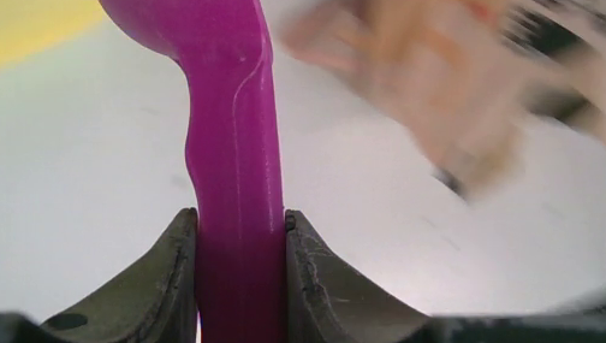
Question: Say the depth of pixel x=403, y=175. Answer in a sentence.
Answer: The camera sees pixel x=403, y=175 at a depth of 46.9 cm.

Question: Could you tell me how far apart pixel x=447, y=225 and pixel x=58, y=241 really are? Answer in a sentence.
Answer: The 3D distance between pixel x=447, y=225 and pixel x=58, y=241 comes to 33.7 cm.

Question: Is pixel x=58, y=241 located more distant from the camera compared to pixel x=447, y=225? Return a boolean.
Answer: False

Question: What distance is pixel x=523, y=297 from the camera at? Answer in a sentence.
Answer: From the viewpoint of this photo, pixel x=523, y=297 is 49.8 cm away.

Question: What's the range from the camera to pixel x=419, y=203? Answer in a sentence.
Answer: Along the camera's viewing axis, pixel x=419, y=203 is 47.3 cm out.

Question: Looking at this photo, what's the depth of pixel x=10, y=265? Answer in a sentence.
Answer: From where the picture was taken, pixel x=10, y=265 is about 39.7 cm away.

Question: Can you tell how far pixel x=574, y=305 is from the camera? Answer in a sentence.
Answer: Measured from the camera, pixel x=574, y=305 is 51.0 cm away.

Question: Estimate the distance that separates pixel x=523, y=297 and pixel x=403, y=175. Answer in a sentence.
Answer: The actual distance between pixel x=523, y=297 and pixel x=403, y=175 is close to 16.2 cm.

